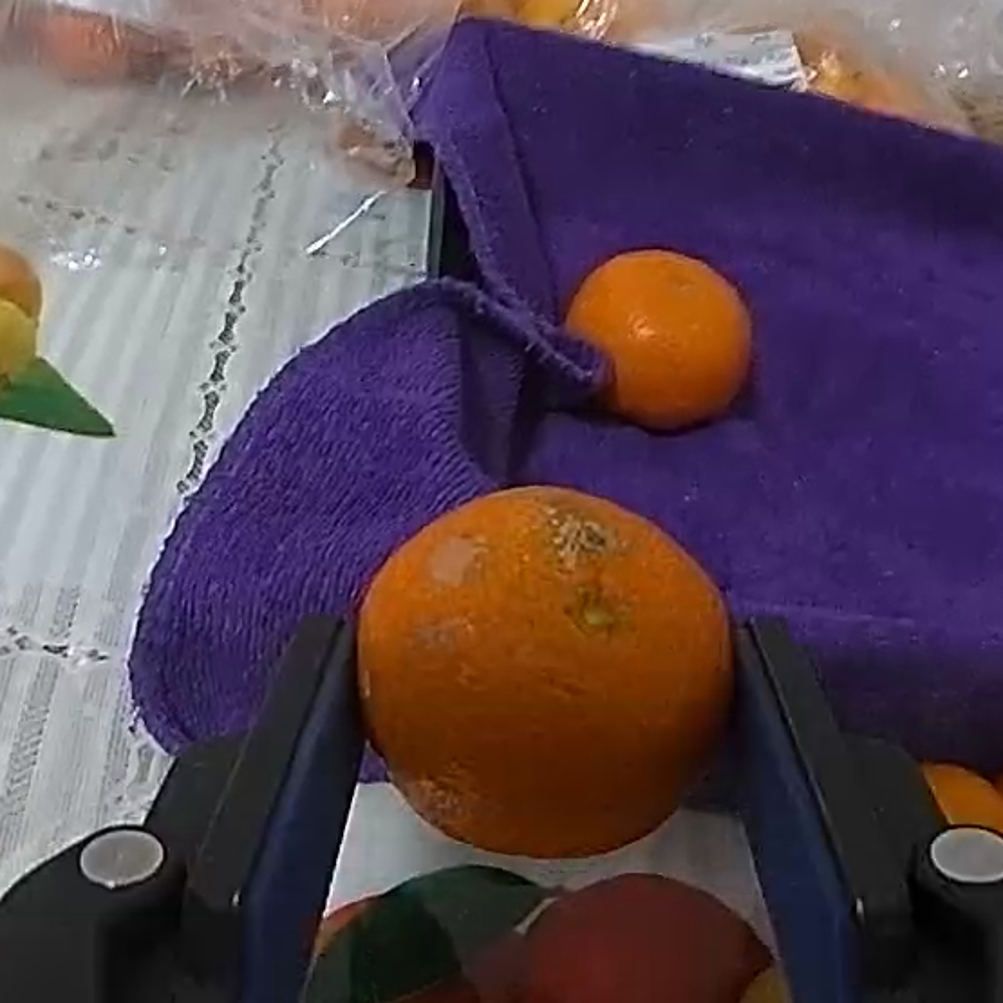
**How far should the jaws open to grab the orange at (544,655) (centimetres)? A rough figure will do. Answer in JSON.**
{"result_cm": 4}

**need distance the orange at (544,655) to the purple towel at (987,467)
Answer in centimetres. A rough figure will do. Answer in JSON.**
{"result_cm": 19}

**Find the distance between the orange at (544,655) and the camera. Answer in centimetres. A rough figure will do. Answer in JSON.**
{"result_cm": 10}

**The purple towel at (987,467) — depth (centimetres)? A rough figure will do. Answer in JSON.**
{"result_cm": 26}

